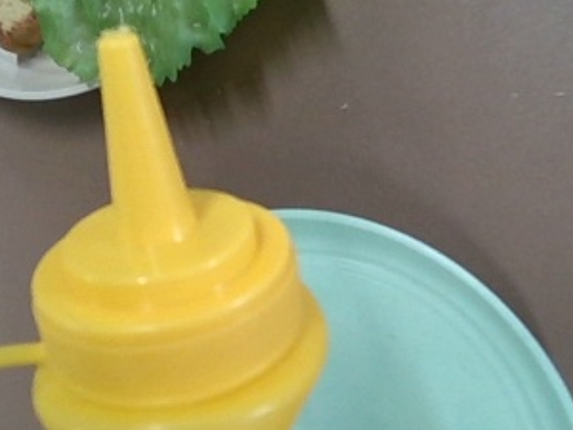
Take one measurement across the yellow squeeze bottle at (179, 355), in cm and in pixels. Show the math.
Real size ≈ 3.8 cm
Opposite edges: (34, 315), (308, 392)
Size in pixels = √((308 - 34)² + (392 - 315)²) = 285 px
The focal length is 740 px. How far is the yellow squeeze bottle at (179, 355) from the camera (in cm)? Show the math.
Depth = focal length · real size / size in pixels = 740 · 3.8 / 285 = 9.9 cm
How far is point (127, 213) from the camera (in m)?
0.097
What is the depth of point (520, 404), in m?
0.239
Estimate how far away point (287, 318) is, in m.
0.099
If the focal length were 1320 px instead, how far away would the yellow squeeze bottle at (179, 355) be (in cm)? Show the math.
Depth = focal length · real size / size in pixels = 1320 · 3.8 / 285 = 17.6 cm
